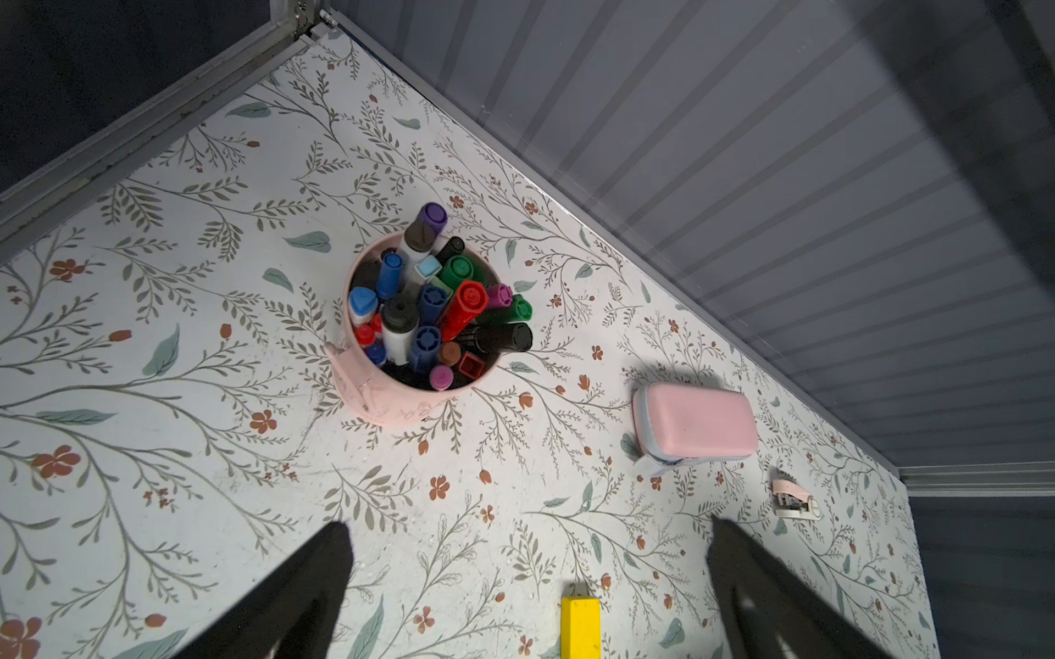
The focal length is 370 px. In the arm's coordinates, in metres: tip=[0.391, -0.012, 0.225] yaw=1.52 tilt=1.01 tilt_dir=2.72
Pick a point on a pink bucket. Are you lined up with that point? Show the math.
Pink bucket: pixel (357, 380)
Spot straight below the gripper: (379, 523)
Gap right in the image ≈ -0.037 m
Gap up in the image ≈ 0.064 m
Image right, in the arm's axes = (cos(yaw), sin(yaw)) = (cos(1.52), sin(1.52)) = (0.051, 0.999)
Image up, in the arm's axes = (-sin(yaw), cos(yaw)) = (-0.999, 0.051)
Move = gap right · image right + gap up · image up = -0.037 · (0.051, 0.999) + 0.064 · (-0.999, 0.051) = (-0.066, -0.034) m
Target = tip + move = (0.391, -0.012) + (-0.066, -0.034) = (0.325, -0.046) m
Distance to move = √((-0.066)² + (-0.034)²) = 0.074 m
Lined up (within 0.02 m)? 0.074 ≥ 0.02, so no
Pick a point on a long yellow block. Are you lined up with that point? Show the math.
Long yellow block: pixel (580, 609)
Spot straight below the gripper: (379, 523)
Gap right in the image ≈ 0.158 m
Gap up in the image ≈ -0.059 m
Image right, in the arm's axes = (cos(yaw), sin(yaw)) = (cos(1.52), sin(1.52)) = (0.051, 0.999)
Image up, in the arm's axes = (-sin(yaw), cos(yaw)) = (-0.999, 0.051)
Move = gap right · image right + gap up · image up = 0.158 · (0.051, 0.999) + (-0.059) · (-0.999, 0.051) = (0.067, 0.155) m
Target = tip + move = (0.391, -0.012) + (0.067, 0.155) = (0.458, 0.143) m
Distance to move = √(0.067² + 0.155²) = 0.169 m
Lined up (within 0.02 m)? 0.169 ≥ 0.02, so no
